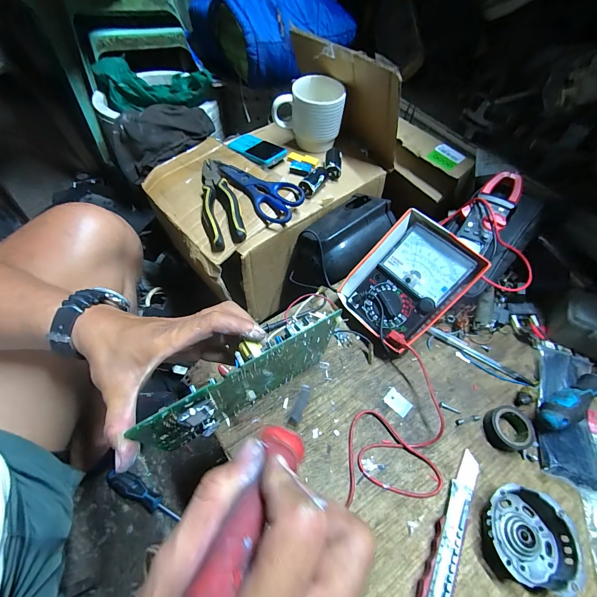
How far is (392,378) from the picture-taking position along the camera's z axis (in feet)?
1.350

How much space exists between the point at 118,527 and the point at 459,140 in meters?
0.964

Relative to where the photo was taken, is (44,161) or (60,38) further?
(44,161)

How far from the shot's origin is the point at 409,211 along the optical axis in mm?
413

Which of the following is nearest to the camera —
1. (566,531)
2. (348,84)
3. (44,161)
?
(566,531)

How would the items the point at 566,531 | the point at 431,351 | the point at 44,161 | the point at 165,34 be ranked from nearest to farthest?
1. the point at 566,531
2. the point at 431,351
3. the point at 165,34
4. the point at 44,161

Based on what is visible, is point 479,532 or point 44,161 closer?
point 479,532

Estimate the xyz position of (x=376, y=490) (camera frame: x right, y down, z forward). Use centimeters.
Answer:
(8.7, 21.4, 33.8)

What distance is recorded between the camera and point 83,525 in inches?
21.99

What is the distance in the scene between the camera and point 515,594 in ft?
0.966

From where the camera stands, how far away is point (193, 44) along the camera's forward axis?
0.782 m

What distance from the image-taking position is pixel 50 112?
3.756 ft

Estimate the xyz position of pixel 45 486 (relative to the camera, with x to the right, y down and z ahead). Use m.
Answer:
(-0.317, 0.235, 0.381)

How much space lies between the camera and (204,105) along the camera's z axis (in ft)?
2.276

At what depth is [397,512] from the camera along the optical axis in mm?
328

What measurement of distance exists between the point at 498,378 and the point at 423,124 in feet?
1.650

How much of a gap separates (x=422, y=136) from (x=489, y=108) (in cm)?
10.7

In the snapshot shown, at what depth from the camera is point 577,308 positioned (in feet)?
1.364

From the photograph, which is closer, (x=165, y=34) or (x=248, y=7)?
(x=248, y=7)

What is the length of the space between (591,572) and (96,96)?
1130 millimetres

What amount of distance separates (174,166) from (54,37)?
0.591m

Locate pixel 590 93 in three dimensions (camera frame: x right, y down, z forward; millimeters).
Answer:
(398, -279, 414)

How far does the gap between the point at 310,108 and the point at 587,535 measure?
26.20 inches
